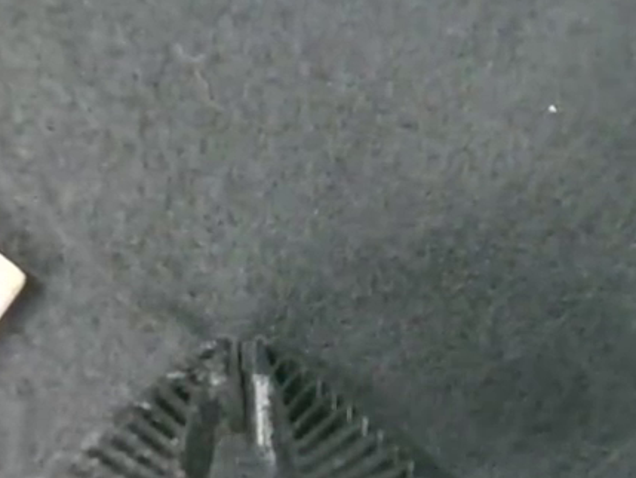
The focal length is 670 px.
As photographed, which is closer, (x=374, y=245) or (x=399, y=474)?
(x=399, y=474)

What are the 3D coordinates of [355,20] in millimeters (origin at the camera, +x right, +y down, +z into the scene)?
(6, -36, 112)

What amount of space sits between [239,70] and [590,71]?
0.192ft

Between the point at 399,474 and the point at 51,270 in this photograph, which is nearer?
the point at 399,474

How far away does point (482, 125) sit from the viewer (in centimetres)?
11.8

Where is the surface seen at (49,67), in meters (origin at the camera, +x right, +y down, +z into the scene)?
(-0.045, -0.029, 0.112)

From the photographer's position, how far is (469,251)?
0.12m

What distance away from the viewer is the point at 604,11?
0.374 ft

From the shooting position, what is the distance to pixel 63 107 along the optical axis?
0.11m

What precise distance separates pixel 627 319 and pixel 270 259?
67 millimetres

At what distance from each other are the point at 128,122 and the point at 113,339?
1.59 inches

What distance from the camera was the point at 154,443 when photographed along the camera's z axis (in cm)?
9.8

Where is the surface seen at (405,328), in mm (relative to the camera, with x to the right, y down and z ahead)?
(16, 17, 127)

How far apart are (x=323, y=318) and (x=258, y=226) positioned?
0.070ft

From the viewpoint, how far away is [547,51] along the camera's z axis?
11.5 cm

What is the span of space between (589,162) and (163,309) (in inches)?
3.15

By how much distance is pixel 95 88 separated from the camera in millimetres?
113

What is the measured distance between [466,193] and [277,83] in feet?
0.12

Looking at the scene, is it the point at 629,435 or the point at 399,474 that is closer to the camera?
the point at 399,474

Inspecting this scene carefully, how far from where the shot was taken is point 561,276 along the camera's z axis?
12.6 cm

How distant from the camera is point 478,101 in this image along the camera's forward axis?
11.7 centimetres
